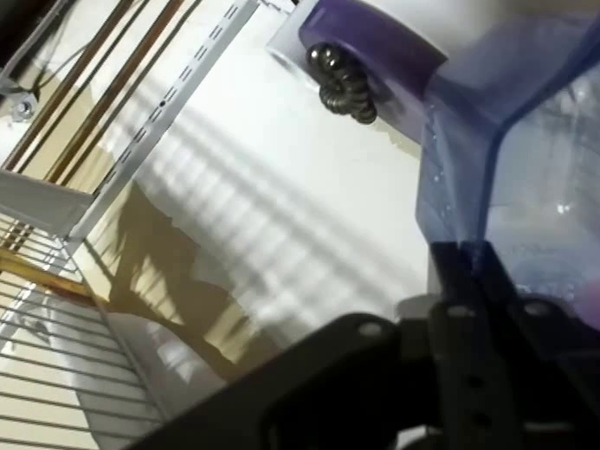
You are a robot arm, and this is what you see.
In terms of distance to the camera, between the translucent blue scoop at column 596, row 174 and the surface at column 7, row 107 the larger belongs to the surface at column 7, row 107.
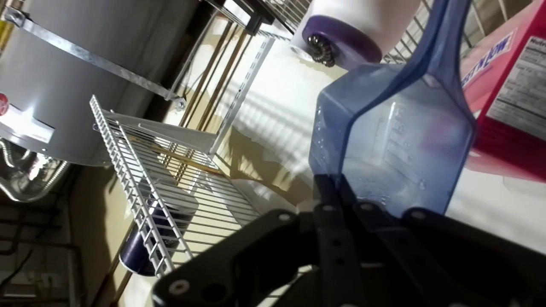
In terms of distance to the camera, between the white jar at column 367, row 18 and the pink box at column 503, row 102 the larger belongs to the white jar.
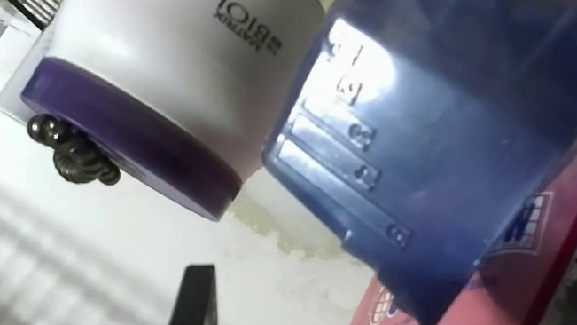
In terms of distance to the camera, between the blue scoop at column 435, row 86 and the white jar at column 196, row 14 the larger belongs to the white jar.
